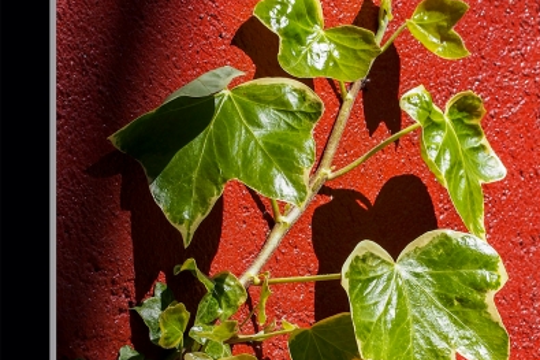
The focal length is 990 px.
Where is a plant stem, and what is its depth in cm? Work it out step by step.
Position in the image: (317, 175)
Edges: (249, 285), (402, 25)
Span in the image = √((402 - 249)² + (285 - 25)²) = 302 px
Physical span ≈ 12.0 cm
Depth = focal length · physical span / span in the image = 990 · 12.0 / 302 = 39.3 cm
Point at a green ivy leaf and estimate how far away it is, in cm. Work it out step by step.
Position in the image: (224, 143)
Edges: (140, 162), (320, 115)
Span in the image = √((320 - 140)² + (162 - 115)²) = 186 px
Physical span ≈ 6.8 cm
Depth = focal length · physical span / span in the image = 990 · 6.8 / 186 = 36.2 cm
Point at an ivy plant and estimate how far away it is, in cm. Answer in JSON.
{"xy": [291, 178], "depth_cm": 35.5}
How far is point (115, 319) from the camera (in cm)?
39.6
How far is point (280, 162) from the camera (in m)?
0.35
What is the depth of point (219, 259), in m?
0.40
